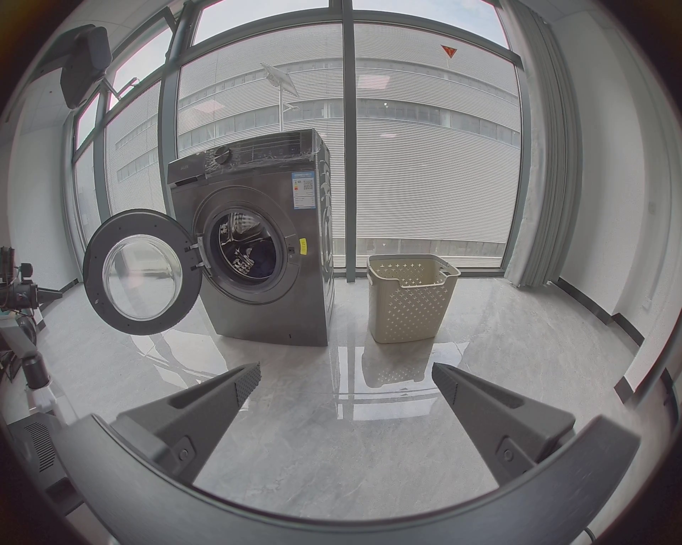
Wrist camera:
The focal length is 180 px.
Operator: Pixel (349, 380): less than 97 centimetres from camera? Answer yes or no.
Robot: Yes
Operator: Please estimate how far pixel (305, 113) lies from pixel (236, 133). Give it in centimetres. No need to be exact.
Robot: 53
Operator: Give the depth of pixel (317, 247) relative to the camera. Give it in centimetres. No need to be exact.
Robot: 58
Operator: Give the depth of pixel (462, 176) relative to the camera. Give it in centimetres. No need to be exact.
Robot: 110
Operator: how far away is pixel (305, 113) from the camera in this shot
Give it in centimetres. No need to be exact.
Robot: 100
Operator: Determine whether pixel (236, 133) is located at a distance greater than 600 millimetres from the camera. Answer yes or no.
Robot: Yes
